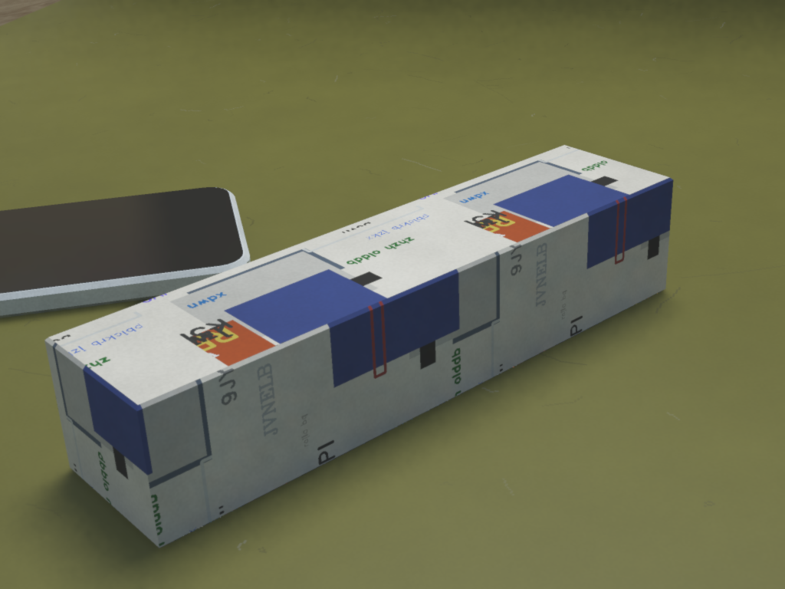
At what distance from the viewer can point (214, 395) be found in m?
0.257

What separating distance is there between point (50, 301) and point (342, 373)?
12.6cm

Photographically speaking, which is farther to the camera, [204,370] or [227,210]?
[227,210]

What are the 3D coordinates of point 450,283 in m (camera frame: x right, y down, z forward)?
(0.014, -0.003, 0.296)

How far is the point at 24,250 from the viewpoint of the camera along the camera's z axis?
0.389 metres

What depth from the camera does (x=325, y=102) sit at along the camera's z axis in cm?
54.5

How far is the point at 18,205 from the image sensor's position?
0.447 meters

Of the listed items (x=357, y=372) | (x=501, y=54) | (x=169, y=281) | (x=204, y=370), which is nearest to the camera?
(x=204, y=370)

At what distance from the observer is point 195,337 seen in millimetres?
270

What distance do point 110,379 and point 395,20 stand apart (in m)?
0.462

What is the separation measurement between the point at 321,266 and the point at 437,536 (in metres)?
0.078

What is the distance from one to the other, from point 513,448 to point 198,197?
182mm

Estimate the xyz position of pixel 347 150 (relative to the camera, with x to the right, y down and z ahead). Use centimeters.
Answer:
(-1.8, -5.9, 48.6)

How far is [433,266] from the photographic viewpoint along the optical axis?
29.8 centimetres

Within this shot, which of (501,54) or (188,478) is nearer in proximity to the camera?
(188,478)

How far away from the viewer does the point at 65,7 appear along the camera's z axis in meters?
0.742

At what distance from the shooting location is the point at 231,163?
1.568 ft
